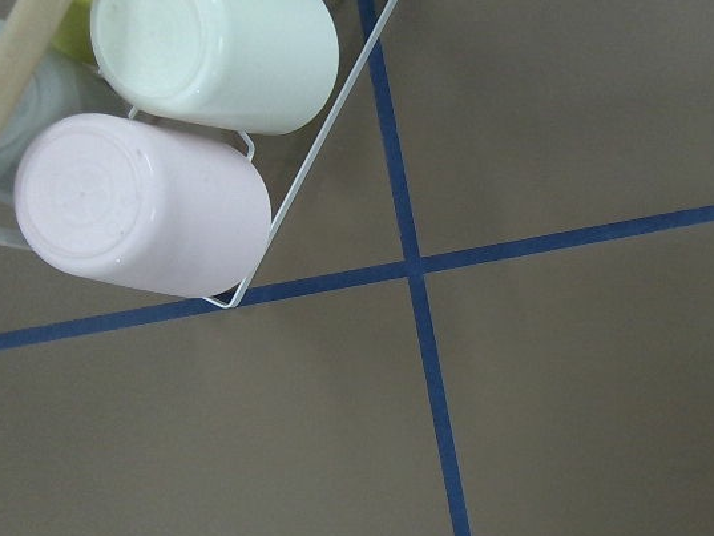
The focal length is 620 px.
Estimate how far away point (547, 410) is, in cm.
37.7
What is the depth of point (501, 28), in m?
0.378
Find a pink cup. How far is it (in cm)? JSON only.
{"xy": [133, 204], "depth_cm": 21.2}
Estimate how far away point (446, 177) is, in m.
0.377
